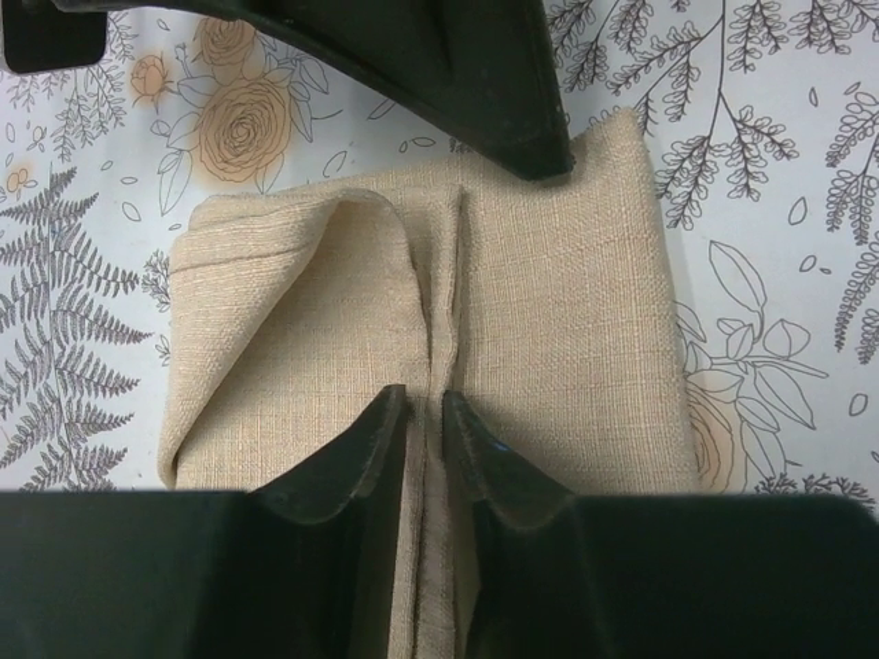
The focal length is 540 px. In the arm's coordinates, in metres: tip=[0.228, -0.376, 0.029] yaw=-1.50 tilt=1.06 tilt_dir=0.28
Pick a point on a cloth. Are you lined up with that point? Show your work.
Cloth: pixel (437, 275)
Going straight down, the gripper lands at: (432, 400)
Gap right in the picture ≈ 0.003 m
Gap up in the picture ≈ 0.036 m
Picture right, in the arm's axes = (cos(yaw), sin(yaw)) = (cos(-1.50), sin(-1.50)) = (0.071, -0.997)
Picture up, in the arm's axes = (-sin(yaw), cos(yaw)) = (0.997, 0.071)
Move = gap right * picture right + gap up * picture up = 0.003 * (0.071, -0.997) + 0.036 * (0.997, 0.071) = (0.036, 0.000) m
Target = tip + move = (0.228, -0.376) + (0.036, 0.000) = (0.264, -0.376) m
Length of the move = sqrt(0.036^2 + 0.000^2) = 0.036 m
Lined up (within 0.02 m)? 0.036 >= 0.02, so no
